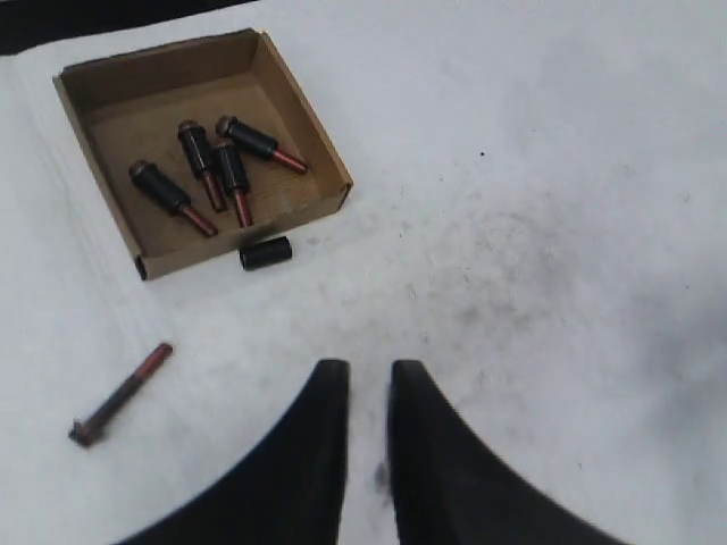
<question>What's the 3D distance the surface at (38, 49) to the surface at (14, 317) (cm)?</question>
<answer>about 21.2cm</answer>
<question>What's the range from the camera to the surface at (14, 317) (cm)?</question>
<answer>about 34.5cm</answer>
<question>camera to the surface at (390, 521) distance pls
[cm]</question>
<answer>about 34.4cm</answer>
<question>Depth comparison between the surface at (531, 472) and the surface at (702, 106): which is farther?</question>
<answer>the surface at (702, 106)</answer>
